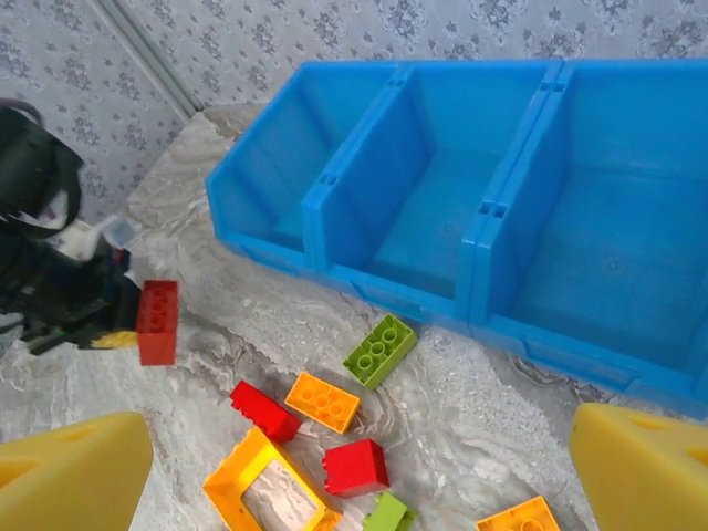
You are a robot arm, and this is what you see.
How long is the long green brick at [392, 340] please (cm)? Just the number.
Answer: 6.4
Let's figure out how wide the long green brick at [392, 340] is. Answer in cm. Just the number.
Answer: 3.6
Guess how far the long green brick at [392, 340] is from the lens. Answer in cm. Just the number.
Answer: 39.2
